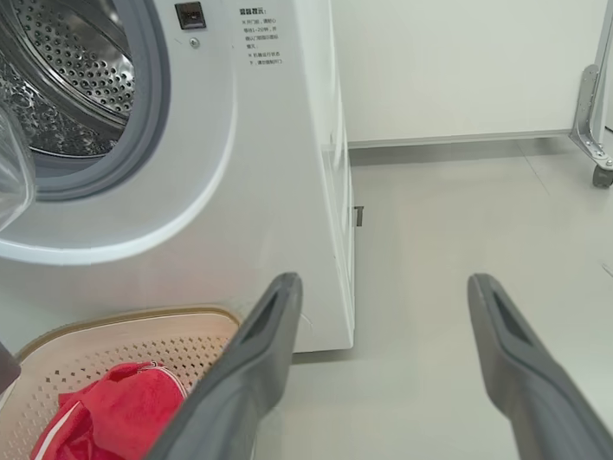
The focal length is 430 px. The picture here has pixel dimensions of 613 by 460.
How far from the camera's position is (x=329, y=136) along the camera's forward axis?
0.469 meters

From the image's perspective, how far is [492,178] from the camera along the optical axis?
3.169ft

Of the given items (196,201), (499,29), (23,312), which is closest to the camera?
(196,201)

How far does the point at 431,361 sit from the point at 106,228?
1.443 ft

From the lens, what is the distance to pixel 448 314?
64.2 cm

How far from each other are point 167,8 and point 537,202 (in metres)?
0.787

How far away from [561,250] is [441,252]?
0.719ft

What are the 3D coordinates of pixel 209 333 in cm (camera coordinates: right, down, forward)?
(-12.0, 12.8, 54.3)

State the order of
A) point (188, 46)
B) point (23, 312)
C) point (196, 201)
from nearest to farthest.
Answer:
point (188, 46), point (196, 201), point (23, 312)

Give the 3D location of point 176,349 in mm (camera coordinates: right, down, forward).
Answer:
(-165, 153, 562)

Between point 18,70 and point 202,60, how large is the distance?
1.571ft

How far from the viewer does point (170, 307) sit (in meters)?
0.542

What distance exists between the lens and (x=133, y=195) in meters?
0.475

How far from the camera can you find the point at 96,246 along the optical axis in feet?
1.690

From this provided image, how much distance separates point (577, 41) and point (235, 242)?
849mm

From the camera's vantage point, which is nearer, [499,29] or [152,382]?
[152,382]

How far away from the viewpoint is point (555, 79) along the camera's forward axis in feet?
2.927

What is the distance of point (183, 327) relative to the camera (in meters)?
0.544

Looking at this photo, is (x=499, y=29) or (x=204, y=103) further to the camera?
(x=499, y=29)

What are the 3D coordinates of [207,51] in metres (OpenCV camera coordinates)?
(-0.084, -0.153, 0.382)

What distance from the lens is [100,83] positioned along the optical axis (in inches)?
29.17

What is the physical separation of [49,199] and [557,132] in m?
1.023

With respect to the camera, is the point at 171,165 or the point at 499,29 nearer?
the point at 171,165
